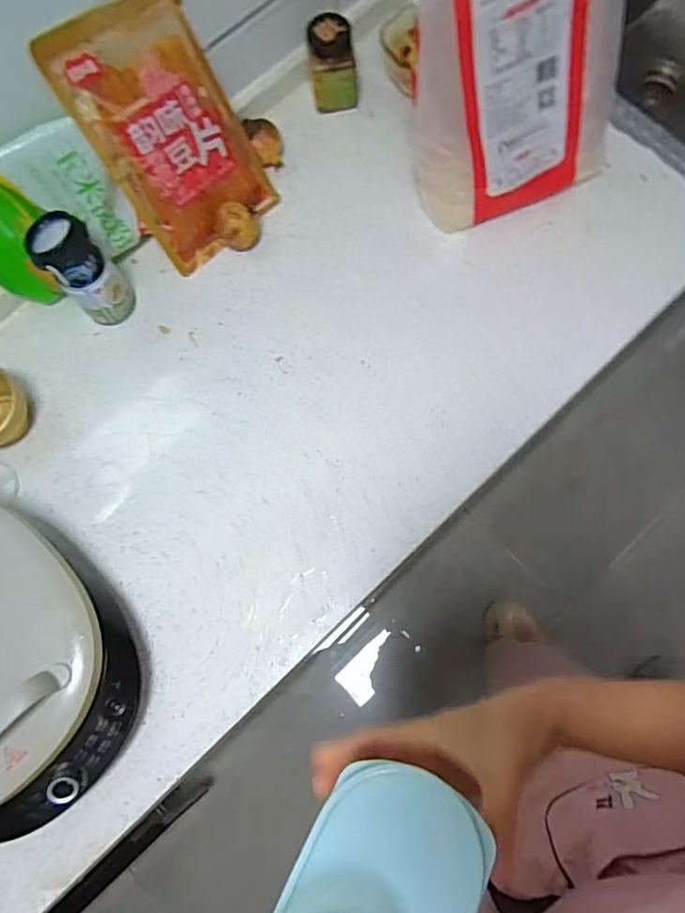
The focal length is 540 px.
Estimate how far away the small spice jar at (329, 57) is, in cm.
73.2
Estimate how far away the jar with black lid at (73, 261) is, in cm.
65.3
